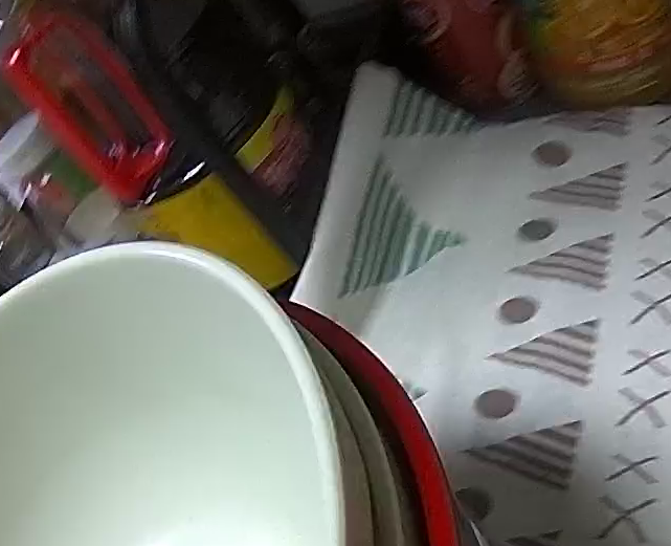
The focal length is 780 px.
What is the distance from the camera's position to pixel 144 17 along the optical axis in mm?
270

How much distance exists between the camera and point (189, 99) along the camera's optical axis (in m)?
0.290

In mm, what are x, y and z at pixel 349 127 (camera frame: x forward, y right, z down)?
(367, 6, -69)

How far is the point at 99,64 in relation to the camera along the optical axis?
0.315 meters

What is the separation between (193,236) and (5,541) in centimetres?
19.8

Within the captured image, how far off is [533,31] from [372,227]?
0.410 feet

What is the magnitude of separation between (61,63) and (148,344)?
19.4cm

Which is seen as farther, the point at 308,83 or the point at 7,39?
the point at 308,83

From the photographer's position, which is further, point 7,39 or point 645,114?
point 645,114

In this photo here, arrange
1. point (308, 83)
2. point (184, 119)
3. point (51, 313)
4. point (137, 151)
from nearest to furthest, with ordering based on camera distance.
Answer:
point (51, 313) < point (184, 119) < point (137, 151) < point (308, 83)

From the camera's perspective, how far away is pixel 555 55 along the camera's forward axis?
0.363m

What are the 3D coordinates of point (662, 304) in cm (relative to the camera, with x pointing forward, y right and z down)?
(29.4, 13.0, 1.0)

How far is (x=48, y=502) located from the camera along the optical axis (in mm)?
180

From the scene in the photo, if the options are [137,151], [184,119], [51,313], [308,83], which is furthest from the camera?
[308,83]

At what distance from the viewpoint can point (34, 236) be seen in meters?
0.464

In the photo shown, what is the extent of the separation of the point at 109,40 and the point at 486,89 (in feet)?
0.665

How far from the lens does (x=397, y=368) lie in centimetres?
34.2

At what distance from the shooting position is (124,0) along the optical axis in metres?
0.268

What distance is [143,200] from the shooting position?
0.348 m

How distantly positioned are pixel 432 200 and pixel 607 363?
13.5 centimetres

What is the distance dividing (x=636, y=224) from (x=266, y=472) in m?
0.227

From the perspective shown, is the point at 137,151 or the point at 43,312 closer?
the point at 43,312

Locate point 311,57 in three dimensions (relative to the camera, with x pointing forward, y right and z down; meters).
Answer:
(0.407, -0.014, -0.116)
